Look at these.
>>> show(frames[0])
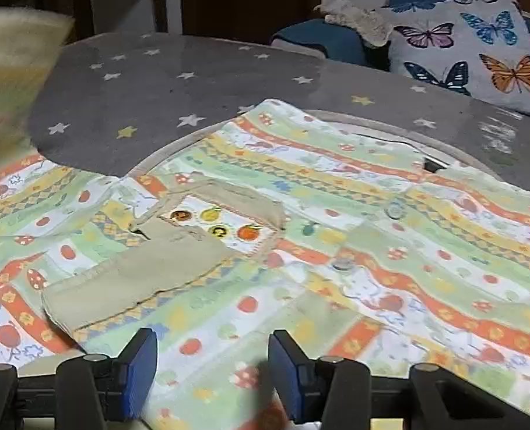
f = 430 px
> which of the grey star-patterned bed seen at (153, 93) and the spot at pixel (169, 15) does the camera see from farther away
the spot at pixel (169, 15)
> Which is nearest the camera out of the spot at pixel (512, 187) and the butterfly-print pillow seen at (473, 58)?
the spot at pixel (512, 187)
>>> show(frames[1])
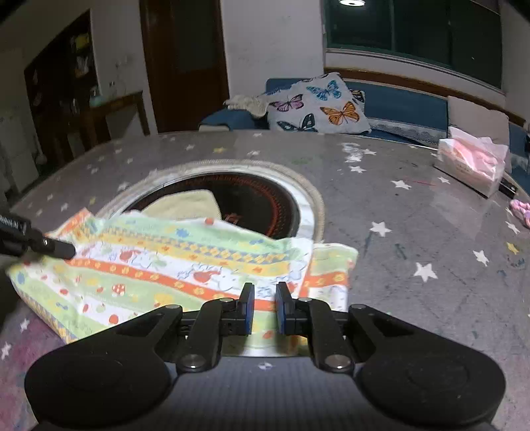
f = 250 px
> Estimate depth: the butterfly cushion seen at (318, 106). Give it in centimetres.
around 131 cm
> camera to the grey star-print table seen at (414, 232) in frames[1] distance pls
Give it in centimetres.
around 22 cm
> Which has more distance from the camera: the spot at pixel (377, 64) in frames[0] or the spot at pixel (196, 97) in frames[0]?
the spot at pixel (377, 64) in frames[0]
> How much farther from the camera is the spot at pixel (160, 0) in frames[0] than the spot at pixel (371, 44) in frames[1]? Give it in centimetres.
58 cm
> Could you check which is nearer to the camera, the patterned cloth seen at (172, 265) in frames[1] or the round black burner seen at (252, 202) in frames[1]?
the patterned cloth
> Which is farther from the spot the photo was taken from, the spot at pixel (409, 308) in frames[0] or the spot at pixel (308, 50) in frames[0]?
the spot at pixel (308, 50) in frames[0]
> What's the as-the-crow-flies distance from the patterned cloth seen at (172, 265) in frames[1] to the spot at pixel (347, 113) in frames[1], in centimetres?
around 144 cm
